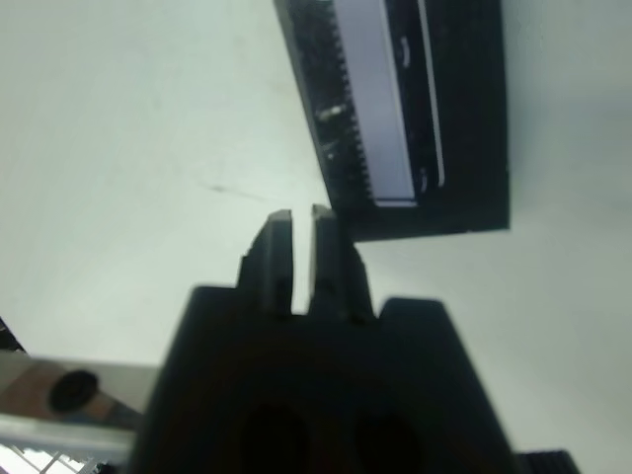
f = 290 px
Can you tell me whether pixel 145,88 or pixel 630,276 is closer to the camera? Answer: Pixel 630,276.
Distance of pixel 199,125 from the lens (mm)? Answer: 133 mm.
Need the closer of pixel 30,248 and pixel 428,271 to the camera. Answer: Pixel 428,271.
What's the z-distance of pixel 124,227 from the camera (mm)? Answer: 192 mm.
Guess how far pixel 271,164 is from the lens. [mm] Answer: 130 mm.
